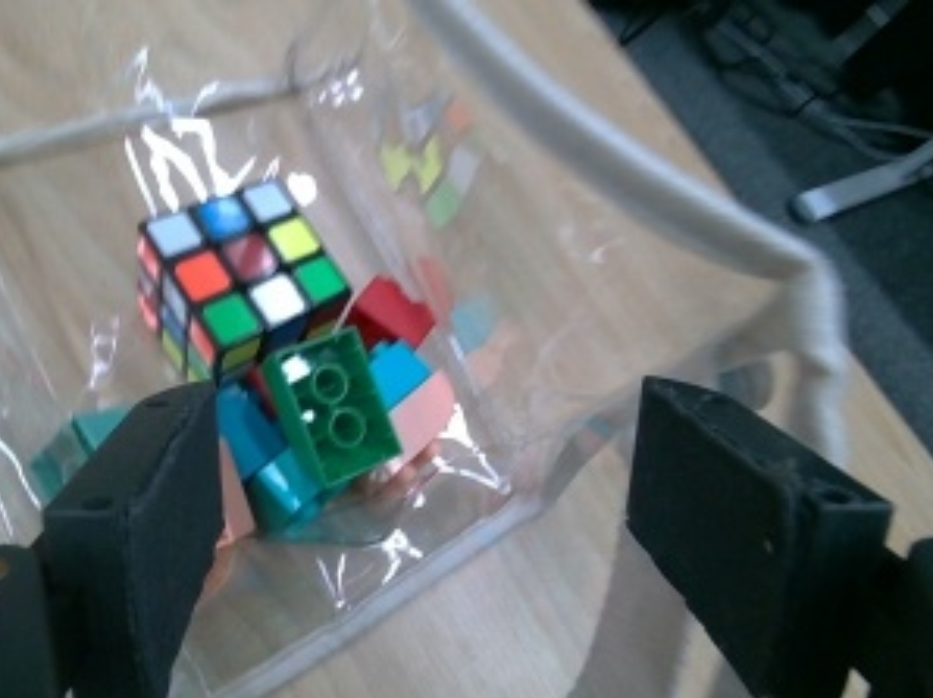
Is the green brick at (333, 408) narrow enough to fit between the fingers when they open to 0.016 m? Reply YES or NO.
NO
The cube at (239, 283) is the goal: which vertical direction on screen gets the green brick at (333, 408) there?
up
